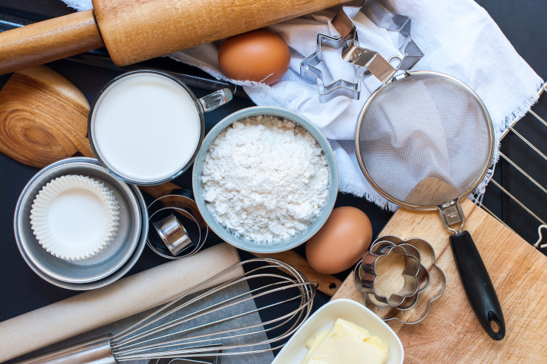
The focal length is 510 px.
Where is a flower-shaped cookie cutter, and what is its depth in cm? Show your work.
Position in the image: (420, 295)
Edges: (402, 322), (421, 239)
Apparent span = sqrt((421 - 402)^2 + (322 - 239)^2) = 85 px
Actual span ≈ 7.1 cm
Depth = focal length * actual span / apparent span = 510 * 7.1 / 85 = 42.6 cm
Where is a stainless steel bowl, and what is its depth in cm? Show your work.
Position in the image: (105, 258)
Edges: (15, 222), (144, 237)
Apparent span = sqrt((144 - 15)^2 + (237 - 222)^2) = 130 px
Actual span ≈ 10.6 cm
Depth = focal length * actual span / apparent span = 510 * 10.6 / 130 = 41.6 cm
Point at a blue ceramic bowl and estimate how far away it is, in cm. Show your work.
Position in the image: (245, 241)
Edges: (257, 106), (271, 252)
Apparent span = sqrt((271 - 257)^2 + (252 - 106)^2) = 147 px
Actual span ≈ 11.7 cm
Depth = focal length * actual span / apparent span = 510 * 11.7 / 147 = 40.6 cm
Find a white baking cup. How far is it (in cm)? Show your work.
Position in the image: (74, 217)
Edges: (30, 224), (117, 211)
Apparent span = sqrt((117 - 30)^2 + (224 - 211)^2) = 88 px
Actual span ≈ 7.1 cm
Depth = focal length * actual span / apparent span = 510 * 7.1 / 88 = 41.1 cm
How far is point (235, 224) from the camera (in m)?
0.414
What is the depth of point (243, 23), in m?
0.387
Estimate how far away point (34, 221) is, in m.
0.402
